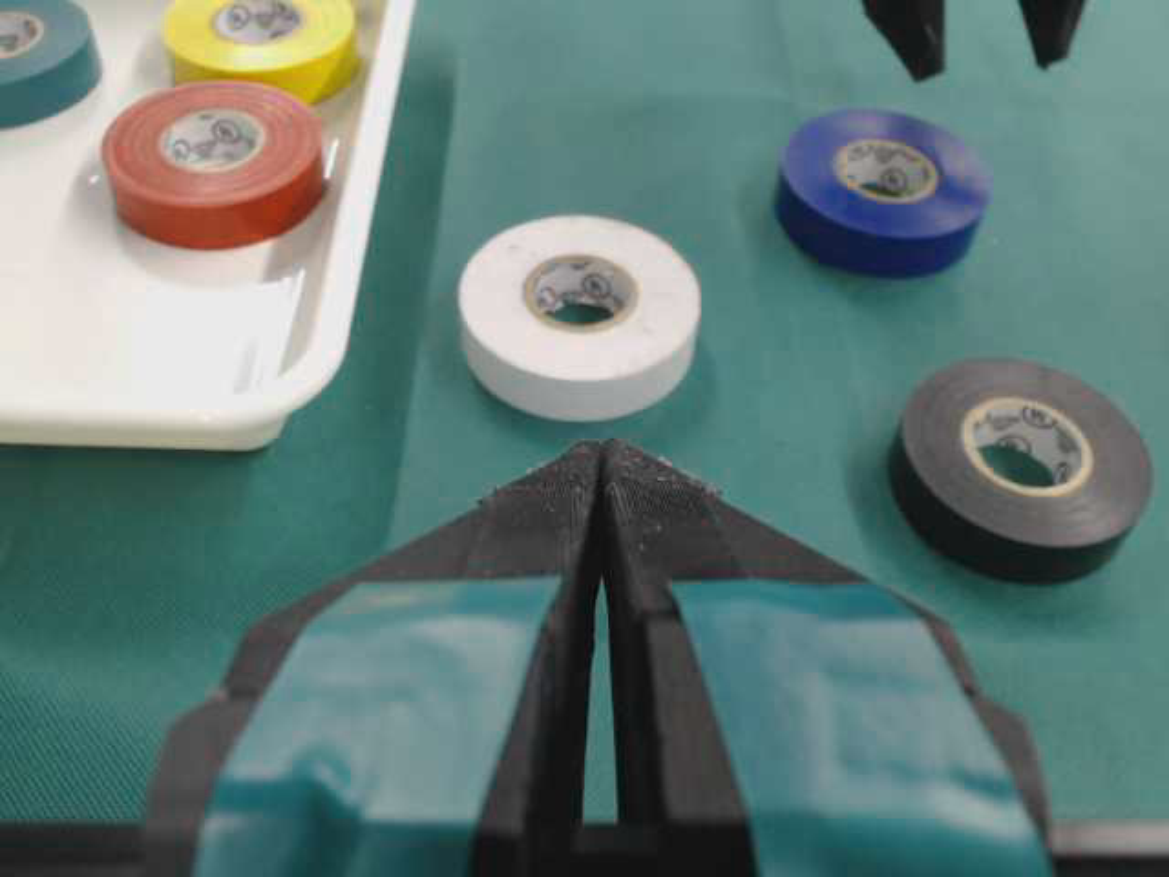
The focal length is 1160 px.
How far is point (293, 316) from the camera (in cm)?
34.2
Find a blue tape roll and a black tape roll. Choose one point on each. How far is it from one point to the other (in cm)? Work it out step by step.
Blue tape roll: at (883, 192), depth ~ 37.3 cm
Black tape roll: at (1012, 525), depth ~ 28.3 cm
Gap in the image plane ~ 10.0 cm
Depth gap = 37.3 - 28.3 = 9.0 cm
Distance = sqrt(gap in the image plane**2 + depth gap**2) = sqrt(10.0**2 + 9.0**2) = 13.5 cm
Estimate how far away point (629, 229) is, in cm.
34.9
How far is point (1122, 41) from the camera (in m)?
0.456
